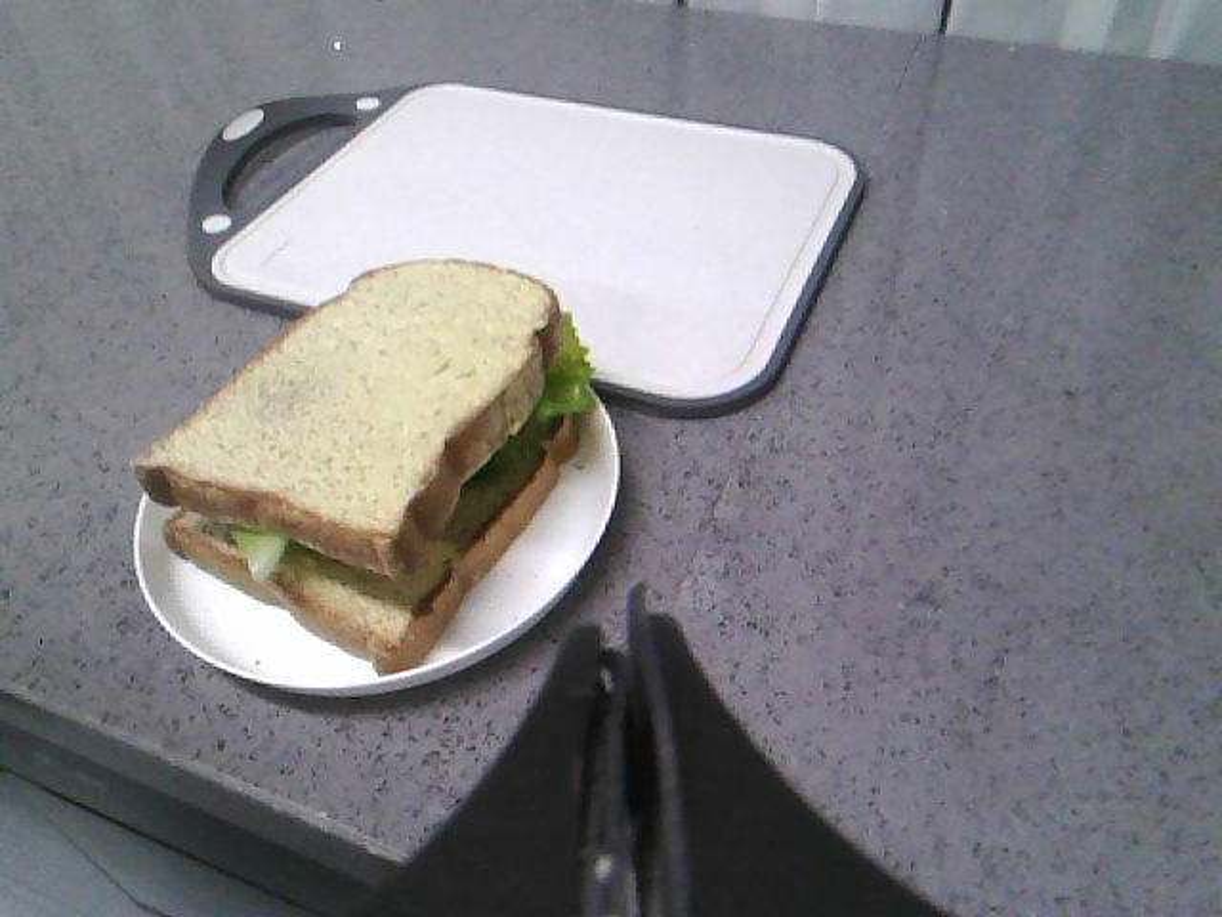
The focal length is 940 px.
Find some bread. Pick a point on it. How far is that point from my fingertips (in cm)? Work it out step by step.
Where the fingertips would meet: at (629, 694), depth ≈ 11.7 cm
Bread: at (405, 377), depth ≈ 33.8 cm
Ahead = object depth - fingertip depth = 33.8 - 11.7 = 22.1 cm
Right of the fingertips ≈ -7.5 cm
Down from the fingertips ≈ -5.3 cm
Straight-line distance = sqrt(ahead^2 + right^2 + down^2) = sqrt(22.1^2 + (-7.5)^2 + (-5.3)^2) = 23.9 cm
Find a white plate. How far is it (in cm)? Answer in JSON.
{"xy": [249, 639], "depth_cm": 33.6}
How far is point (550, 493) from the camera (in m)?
0.38
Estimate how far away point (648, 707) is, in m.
0.09
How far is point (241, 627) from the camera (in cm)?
33.9
